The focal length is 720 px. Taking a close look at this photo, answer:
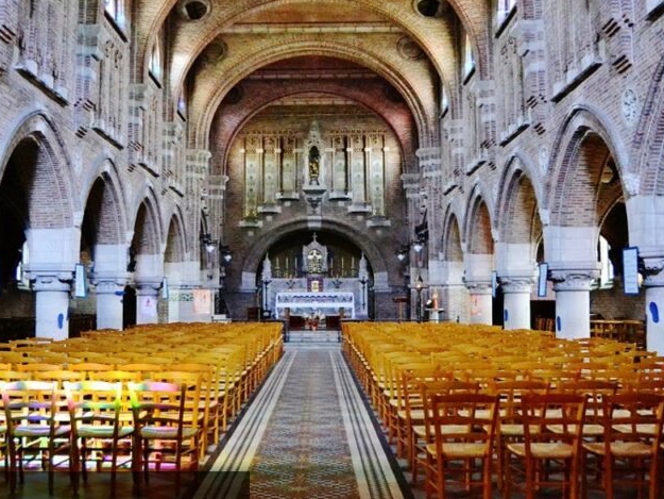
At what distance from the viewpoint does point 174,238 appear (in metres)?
30.4

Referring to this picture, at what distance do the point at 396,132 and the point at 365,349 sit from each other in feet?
82.4

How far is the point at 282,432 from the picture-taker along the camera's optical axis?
9468mm

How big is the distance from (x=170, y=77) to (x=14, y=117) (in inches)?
572

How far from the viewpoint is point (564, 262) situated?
16.4m

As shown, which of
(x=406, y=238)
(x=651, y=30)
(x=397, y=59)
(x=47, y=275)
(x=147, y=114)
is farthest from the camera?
(x=406, y=238)

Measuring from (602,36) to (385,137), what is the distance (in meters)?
26.3

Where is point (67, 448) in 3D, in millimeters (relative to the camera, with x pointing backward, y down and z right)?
(-6903, 1938, -2580)

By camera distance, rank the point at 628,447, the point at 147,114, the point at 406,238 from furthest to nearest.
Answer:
the point at 406,238 > the point at 147,114 > the point at 628,447

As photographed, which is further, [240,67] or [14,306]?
[240,67]

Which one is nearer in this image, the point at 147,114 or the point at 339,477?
the point at 339,477

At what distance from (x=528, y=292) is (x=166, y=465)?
15.9 metres

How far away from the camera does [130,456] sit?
748cm

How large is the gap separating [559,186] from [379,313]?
22.9 meters

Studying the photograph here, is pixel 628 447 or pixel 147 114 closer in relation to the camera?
pixel 628 447

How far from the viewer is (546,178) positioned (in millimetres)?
17107

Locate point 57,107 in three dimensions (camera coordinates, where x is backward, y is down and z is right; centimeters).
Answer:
(-1584, -317, -614)

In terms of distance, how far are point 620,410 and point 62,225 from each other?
12638 millimetres

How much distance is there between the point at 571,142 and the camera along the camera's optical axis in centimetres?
1578

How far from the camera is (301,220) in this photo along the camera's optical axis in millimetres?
39351

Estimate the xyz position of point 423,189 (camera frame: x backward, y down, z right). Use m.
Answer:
(-35.63, -2.90, 4.41)

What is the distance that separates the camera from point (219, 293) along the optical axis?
37.7m

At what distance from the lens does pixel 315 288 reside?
3668cm
